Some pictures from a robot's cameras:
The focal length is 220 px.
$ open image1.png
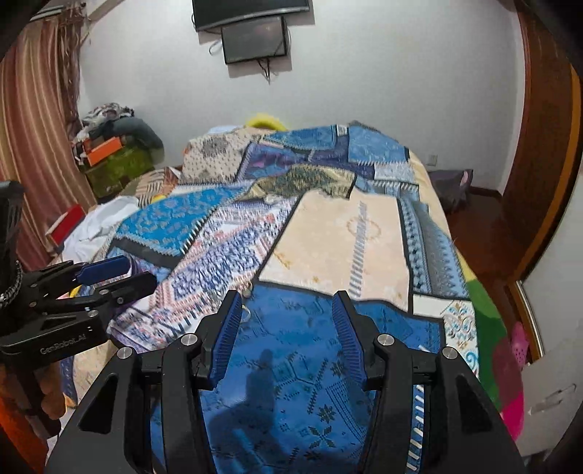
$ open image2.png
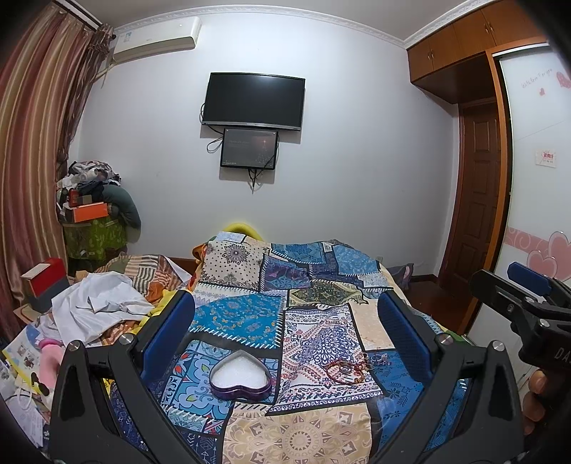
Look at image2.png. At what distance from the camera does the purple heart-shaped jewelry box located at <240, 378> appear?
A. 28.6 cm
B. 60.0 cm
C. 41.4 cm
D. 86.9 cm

A.

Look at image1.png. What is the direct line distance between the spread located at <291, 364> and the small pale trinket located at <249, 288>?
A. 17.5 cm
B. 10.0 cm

B.

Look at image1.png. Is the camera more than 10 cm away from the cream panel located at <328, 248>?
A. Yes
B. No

A.

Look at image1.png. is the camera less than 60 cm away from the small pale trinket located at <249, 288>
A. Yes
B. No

A.

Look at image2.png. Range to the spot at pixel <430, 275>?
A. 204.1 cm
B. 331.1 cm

A.

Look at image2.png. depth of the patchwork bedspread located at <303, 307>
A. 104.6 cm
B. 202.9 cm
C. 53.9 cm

C.

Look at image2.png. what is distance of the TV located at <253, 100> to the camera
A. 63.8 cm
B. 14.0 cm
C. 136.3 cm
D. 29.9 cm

C.

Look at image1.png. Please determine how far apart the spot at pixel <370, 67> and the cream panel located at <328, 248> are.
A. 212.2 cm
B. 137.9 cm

B.

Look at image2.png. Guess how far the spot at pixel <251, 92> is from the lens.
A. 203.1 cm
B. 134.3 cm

B.

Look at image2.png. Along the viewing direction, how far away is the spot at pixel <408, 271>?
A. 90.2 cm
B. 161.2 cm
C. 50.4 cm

B.

